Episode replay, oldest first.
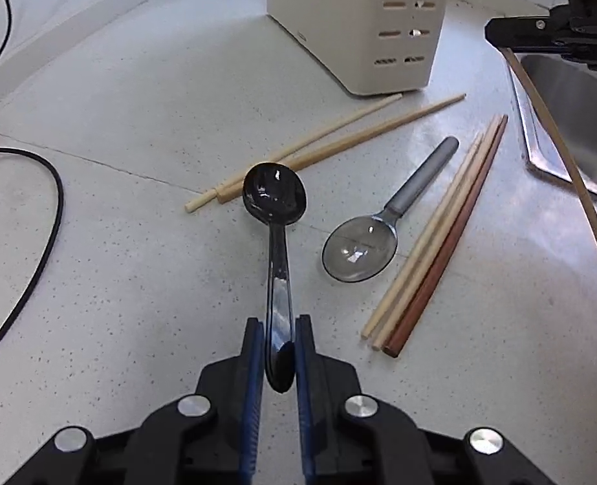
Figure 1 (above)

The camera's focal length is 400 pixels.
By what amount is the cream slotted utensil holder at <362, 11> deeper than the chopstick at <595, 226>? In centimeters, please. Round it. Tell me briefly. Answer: Roughly 8 centimeters farther from the camera.
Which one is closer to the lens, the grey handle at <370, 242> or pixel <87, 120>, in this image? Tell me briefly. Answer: Closer: the grey handle at <370, 242>
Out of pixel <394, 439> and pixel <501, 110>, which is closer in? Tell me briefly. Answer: pixel <394, 439>
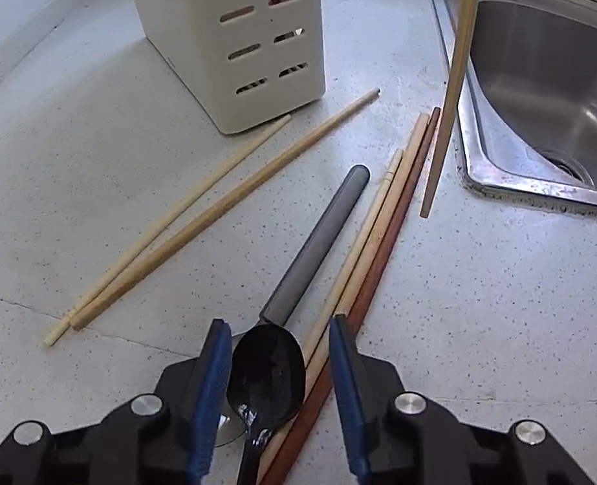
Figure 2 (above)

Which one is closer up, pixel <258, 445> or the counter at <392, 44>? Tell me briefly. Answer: Should be pixel <258, 445>.
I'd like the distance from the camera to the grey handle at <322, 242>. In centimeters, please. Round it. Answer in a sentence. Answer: Its depth is about 20 centimeters.
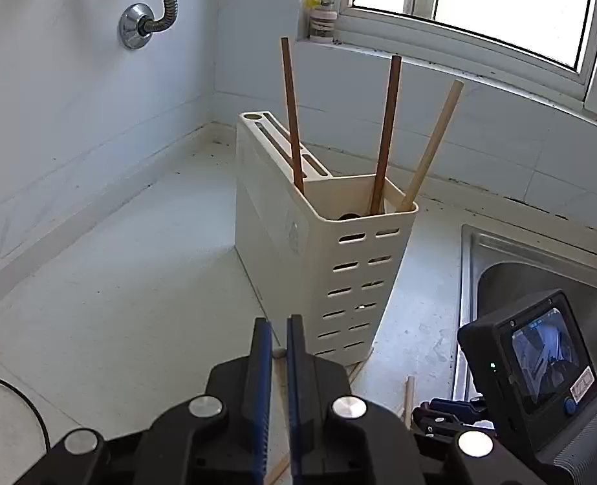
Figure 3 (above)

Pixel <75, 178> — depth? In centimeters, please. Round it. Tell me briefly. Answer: Depth: 44 centimeters.
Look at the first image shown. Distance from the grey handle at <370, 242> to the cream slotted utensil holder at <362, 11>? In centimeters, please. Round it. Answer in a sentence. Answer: The distance is about 16 centimeters.
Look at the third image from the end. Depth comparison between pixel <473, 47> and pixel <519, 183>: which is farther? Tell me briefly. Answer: pixel <473, 47>
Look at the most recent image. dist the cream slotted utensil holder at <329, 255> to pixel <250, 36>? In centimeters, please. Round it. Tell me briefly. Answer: Close to 52 centimeters.
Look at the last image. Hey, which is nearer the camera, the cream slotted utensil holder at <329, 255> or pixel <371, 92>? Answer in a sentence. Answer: It looks like the cream slotted utensil holder at <329, 255> is nearer.
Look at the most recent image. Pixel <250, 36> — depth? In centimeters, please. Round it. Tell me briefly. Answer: Roughly 62 centimeters from the viewpoint.
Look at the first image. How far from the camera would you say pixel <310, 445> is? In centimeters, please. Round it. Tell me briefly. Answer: Looks like 7 centimeters.
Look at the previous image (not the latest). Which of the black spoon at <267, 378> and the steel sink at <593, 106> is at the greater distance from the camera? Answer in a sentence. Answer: That would be the steel sink.
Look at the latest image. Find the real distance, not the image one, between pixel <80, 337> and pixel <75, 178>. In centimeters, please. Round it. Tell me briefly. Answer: approx 21 centimeters
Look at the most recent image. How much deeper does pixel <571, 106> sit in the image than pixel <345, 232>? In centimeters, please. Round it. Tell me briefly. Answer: Something like 28 centimeters.
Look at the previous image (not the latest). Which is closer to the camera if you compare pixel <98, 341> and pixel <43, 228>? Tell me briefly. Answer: Should be pixel <98, 341>.
